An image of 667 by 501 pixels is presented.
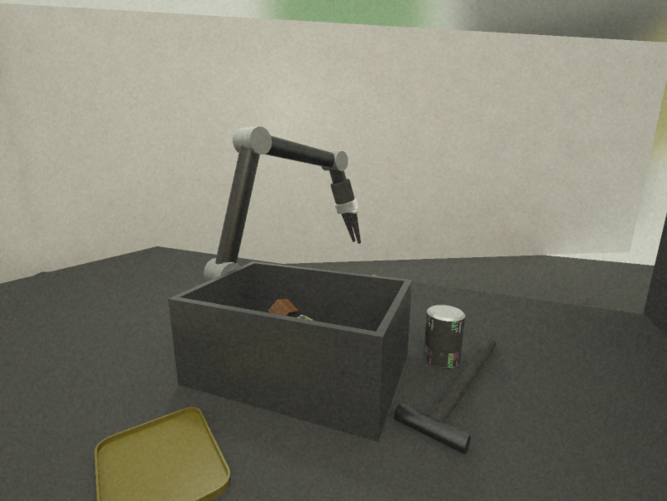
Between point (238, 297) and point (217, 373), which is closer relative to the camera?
point (217, 373)

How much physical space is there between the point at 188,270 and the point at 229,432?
3.052 ft

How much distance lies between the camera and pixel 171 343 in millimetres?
795

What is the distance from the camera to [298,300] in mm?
805

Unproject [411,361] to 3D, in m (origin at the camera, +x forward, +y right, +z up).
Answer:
(0.728, 0.163, -0.231)

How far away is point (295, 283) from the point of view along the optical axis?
31.41 inches

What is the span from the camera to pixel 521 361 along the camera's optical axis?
2.393ft

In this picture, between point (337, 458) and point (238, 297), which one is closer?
point (337, 458)

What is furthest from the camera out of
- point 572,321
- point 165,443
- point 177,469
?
point 572,321

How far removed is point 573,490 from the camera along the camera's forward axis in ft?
1.44

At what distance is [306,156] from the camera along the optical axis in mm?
993

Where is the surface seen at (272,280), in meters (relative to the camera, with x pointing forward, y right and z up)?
(0.819, -0.144, -0.072)

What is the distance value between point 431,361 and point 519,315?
0.40 meters

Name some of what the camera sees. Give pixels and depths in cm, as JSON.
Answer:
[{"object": "can", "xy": [443, 336], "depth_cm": 68.1}, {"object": "block", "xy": [283, 308], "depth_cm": 72.5}, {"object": "tray", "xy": [162, 461], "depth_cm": 47.6}]

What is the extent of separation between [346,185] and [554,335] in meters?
0.72

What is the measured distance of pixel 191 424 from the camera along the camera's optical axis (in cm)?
54.4

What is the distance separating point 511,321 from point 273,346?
67.0 centimetres

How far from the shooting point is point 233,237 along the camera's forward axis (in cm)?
82.1
